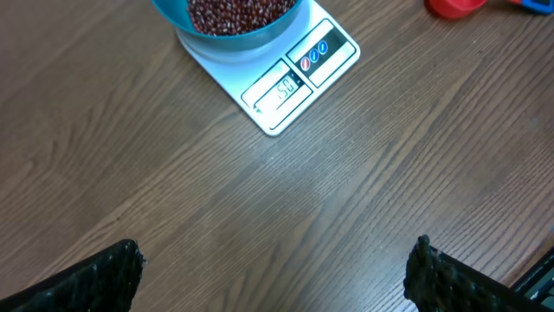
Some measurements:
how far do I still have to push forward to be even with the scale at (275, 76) The scale at (275, 76) is 26.7 cm ahead.
